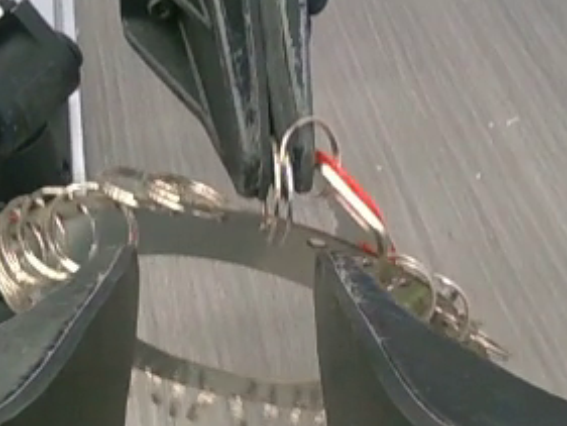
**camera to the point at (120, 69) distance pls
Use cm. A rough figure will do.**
65 centimetres

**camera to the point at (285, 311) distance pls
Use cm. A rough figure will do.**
51 centimetres

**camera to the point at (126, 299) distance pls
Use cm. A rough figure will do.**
13 centimetres

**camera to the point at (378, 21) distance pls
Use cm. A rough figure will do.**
69 centimetres

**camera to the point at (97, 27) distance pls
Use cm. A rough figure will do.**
69 centimetres

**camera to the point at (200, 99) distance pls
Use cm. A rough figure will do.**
19 centimetres

